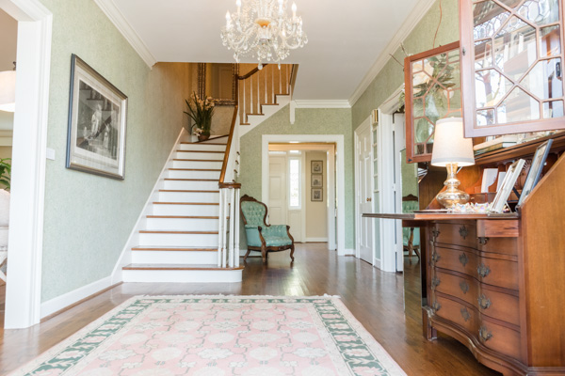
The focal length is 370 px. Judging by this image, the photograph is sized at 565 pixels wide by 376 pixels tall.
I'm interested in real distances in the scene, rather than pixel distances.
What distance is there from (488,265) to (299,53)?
143 inches

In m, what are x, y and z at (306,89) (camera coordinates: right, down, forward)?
(0.39, -1.60, 5.98)

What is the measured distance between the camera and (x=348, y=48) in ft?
14.6

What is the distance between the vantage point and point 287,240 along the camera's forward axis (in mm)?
5797

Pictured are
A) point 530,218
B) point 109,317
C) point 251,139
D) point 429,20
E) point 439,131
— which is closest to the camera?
point 530,218

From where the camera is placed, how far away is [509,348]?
4.90 ft

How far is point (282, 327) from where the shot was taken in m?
2.37

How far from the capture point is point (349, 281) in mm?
3982

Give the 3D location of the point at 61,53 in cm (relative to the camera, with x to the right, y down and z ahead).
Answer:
(-167, -102, 278)

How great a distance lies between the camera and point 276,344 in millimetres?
2066

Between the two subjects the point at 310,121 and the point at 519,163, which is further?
the point at 310,121

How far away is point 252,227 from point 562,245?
184 inches

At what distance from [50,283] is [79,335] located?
0.67 meters

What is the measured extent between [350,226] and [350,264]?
51.6 inches

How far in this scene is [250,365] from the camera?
1.77m

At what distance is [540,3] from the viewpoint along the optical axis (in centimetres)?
165

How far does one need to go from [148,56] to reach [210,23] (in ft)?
4.08

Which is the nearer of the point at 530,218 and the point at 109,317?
the point at 530,218

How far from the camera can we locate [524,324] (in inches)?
55.6

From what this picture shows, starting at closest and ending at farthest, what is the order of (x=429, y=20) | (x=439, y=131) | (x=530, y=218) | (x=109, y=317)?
(x=530, y=218)
(x=439, y=131)
(x=109, y=317)
(x=429, y=20)

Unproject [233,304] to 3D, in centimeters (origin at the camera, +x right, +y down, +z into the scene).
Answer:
(-40, 94, 298)

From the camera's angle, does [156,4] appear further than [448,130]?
Yes

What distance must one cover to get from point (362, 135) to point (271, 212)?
442 cm
